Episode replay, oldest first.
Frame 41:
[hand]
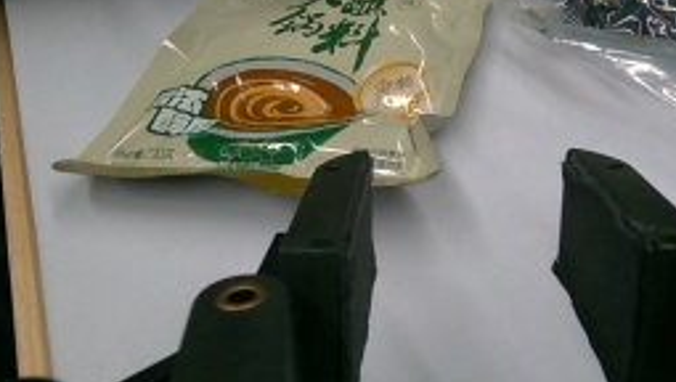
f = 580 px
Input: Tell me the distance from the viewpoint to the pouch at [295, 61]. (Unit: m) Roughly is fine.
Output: 0.22 m
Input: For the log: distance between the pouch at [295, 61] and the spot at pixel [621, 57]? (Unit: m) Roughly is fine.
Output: 0.12 m
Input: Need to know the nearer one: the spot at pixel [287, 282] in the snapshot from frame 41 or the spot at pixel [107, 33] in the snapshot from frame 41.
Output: the spot at pixel [287, 282] in the snapshot from frame 41
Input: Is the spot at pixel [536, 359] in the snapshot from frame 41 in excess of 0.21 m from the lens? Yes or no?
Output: no
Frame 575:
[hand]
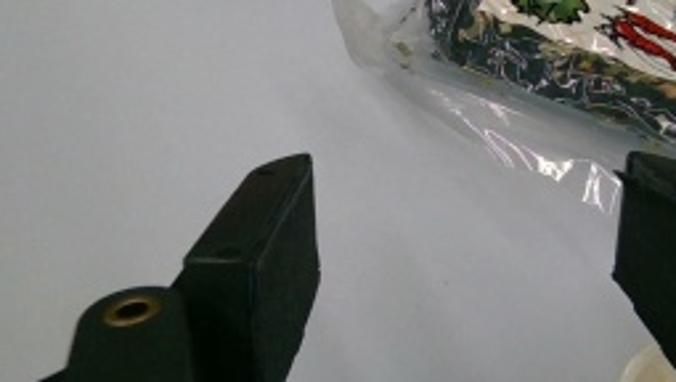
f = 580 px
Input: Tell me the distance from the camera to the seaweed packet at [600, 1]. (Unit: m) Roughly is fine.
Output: 0.25 m
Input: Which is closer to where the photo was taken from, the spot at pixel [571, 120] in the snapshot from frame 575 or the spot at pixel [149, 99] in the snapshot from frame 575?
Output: the spot at pixel [571, 120] in the snapshot from frame 575
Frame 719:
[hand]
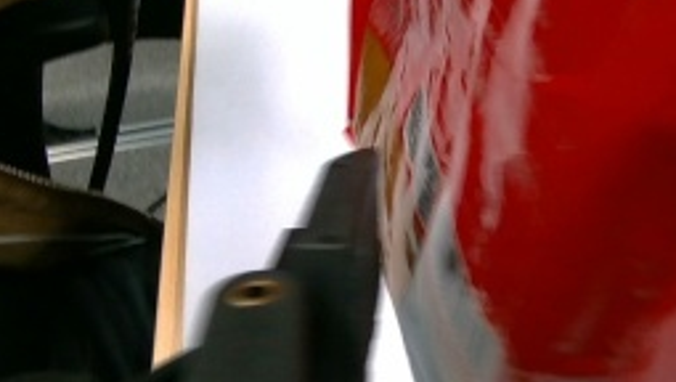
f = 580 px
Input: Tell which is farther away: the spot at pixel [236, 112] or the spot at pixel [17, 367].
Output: the spot at pixel [236, 112]
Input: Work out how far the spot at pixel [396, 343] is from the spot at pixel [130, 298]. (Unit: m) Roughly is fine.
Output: 0.18 m
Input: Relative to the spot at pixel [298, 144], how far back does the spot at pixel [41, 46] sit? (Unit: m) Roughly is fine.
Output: 0.10 m
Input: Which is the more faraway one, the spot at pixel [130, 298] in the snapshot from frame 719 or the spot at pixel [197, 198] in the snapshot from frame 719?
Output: the spot at pixel [130, 298] in the snapshot from frame 719
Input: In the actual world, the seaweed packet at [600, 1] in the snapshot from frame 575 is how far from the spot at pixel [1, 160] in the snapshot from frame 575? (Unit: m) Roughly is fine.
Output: 0.27 m
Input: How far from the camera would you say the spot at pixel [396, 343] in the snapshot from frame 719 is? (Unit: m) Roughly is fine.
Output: 0.22 m
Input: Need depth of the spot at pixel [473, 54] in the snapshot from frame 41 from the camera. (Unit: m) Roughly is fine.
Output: 0.22 m
